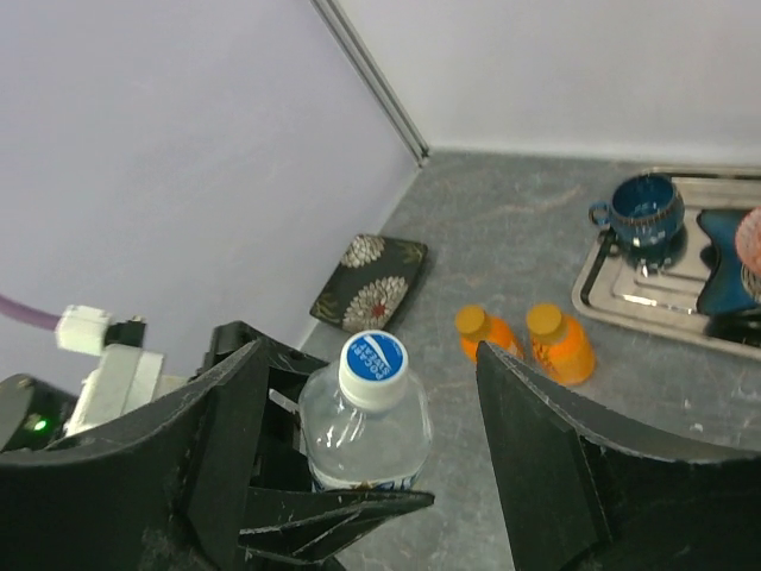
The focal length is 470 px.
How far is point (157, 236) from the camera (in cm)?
71.7
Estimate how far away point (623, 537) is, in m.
0.063
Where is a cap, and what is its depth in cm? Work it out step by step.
Position in the image: (373, 357)
Opposite edges: (371, 411), (375, 331)
Size in the image = √((375 − 371)² + (411 − 331)²) = 80 px
Physical size ≈ 3.5 cm
Depth = focal length × physical size ÷ size in the image = 470 × 3.5 ÷ 80 = 20.6 cm
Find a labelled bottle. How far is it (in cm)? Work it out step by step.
Position in the image: (561, 347)
Opposite edges: (534, 356), (582, 332)
Size in the image = √((582 − 534)² + (356 − 332)²) = 54 px
Physical size ≈ 5.9 cm
Depth = focal length × physical size ÷ size in the image = 470 × 5.9 ÷ 54 = 51.4 cm
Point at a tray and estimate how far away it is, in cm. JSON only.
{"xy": [683, 297], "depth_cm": 54.9}
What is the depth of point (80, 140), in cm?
62.1
